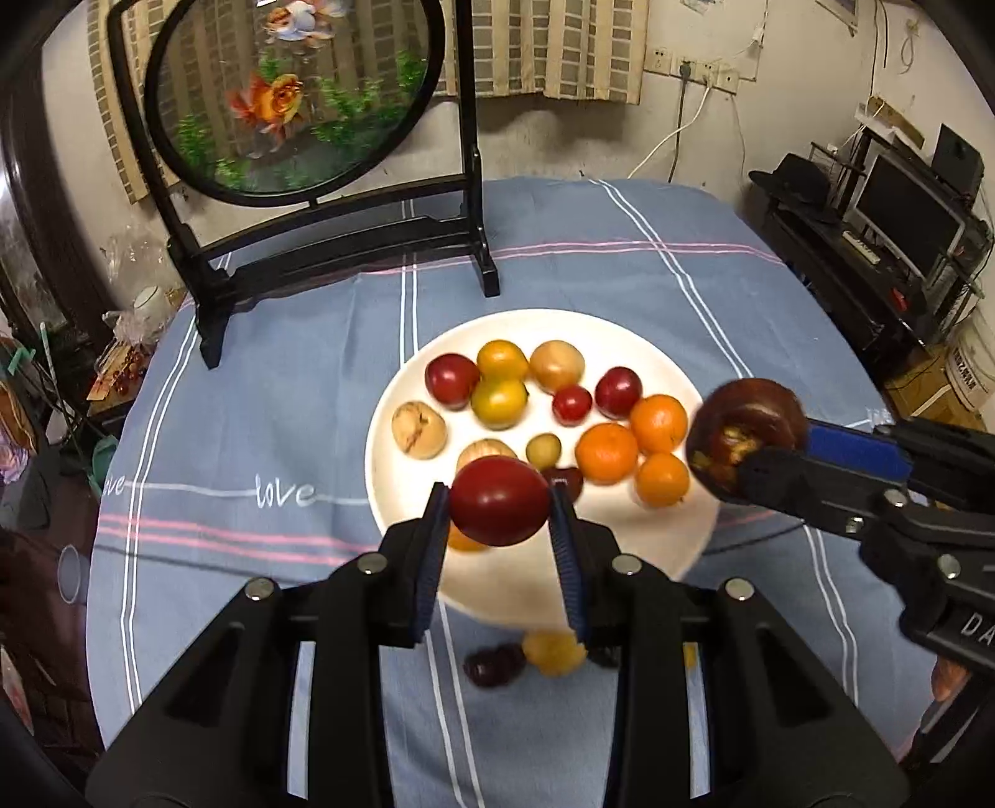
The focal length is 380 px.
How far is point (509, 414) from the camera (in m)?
0.274
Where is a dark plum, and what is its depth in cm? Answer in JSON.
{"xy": [495, 665], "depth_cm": 18.3}
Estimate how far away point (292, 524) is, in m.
0.245
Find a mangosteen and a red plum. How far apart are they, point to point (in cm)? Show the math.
Mangosteen: at (744, 439), depth ≈ 9.4 cm
Red plum: at (499, 499), depth ≈ 10.9 cm
Gap across the image ≈ 7.3 cm
Depth gap = 10.9 − 9.4 = 1.5 cm
Straight-line distance = √(gap across the image² + depth gap²) = √(7.3² + 1.5²) = 7.5 cm
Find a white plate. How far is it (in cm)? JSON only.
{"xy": [629, 345], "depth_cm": 31.2}
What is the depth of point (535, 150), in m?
0.905
